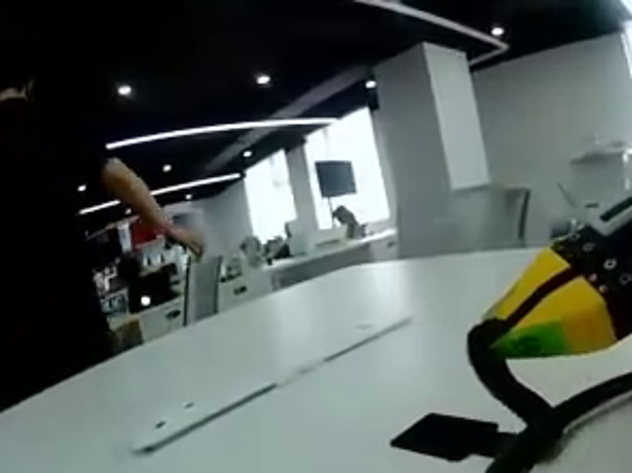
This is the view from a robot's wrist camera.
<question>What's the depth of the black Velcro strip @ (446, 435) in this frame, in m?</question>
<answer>0.192 metres</answer>
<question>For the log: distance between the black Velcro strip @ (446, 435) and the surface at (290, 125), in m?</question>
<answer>6.084 metres</answer>
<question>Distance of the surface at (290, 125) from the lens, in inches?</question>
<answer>238.0 inches</answer>
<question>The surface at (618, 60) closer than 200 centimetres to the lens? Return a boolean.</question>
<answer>false</answer>
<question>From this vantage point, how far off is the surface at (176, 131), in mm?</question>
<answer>5266 millimetres</answer>
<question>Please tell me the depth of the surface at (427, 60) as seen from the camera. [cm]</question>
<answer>423.8 centimetres</answer>
